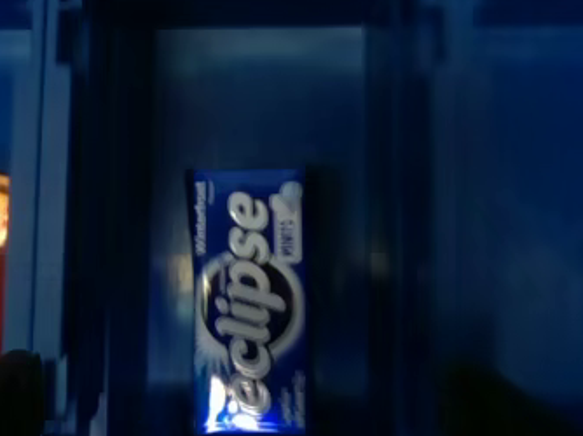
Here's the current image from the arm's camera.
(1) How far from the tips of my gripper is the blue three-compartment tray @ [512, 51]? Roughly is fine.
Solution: It's 17 cm.
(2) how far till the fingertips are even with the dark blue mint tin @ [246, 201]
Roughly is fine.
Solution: 7 cm ahead.
